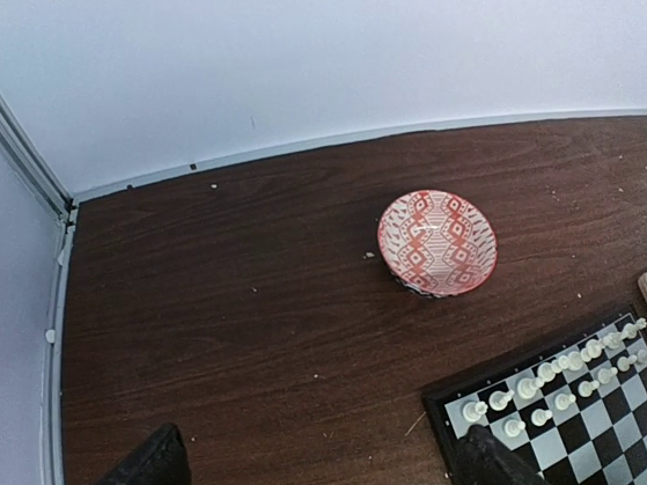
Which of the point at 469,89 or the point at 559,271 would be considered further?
the point at 469,89

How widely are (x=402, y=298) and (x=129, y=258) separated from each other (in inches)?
12.40

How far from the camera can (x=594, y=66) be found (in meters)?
0.506

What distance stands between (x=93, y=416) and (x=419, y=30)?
570 mm

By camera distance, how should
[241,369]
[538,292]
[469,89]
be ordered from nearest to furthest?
[241,369] < [538,292] < [469,89]

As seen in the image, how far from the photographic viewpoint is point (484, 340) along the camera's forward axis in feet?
1.181

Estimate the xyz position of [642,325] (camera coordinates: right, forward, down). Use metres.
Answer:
(0.338, 0.311, 0.086)

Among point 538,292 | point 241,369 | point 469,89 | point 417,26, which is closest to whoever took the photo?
point 241,369

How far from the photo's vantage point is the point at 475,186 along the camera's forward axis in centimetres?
47.0

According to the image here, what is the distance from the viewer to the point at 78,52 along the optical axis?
340 millimetres

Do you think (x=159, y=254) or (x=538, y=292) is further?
(x=159, y=254)

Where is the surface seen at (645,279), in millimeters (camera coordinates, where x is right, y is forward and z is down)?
(404, 374, 45)

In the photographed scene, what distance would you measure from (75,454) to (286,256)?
312mm

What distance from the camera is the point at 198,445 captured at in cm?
31.1

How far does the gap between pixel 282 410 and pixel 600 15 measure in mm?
682

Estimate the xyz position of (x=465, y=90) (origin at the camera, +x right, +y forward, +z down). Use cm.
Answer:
(20.8, 51.5, -22.1)

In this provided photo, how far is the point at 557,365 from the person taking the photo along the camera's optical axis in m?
0.321

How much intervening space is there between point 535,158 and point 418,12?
0.265m

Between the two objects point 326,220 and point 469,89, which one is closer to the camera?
point 326,220

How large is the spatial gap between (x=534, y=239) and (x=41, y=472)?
0.616 meters

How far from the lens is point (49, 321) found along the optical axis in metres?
0.400

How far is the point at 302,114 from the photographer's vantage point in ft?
1.634

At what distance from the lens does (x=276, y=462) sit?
30.4 cm
